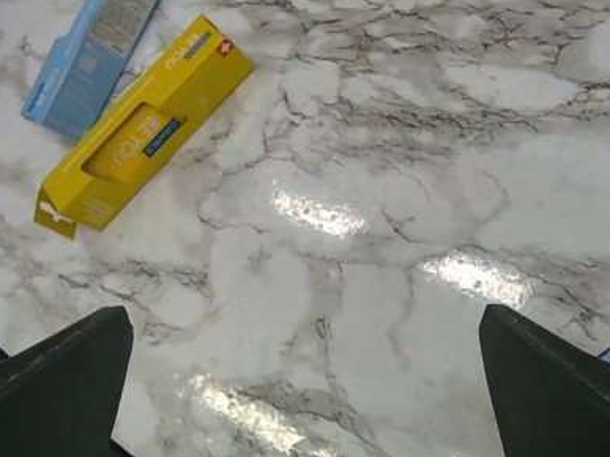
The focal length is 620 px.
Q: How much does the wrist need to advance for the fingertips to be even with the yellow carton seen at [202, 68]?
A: 255 millimetres.
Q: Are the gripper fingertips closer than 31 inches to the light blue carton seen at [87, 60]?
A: Yes.
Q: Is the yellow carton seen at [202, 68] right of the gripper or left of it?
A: Left.
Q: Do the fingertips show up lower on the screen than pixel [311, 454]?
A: No.
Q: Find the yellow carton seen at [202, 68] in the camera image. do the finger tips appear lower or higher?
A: Lower.
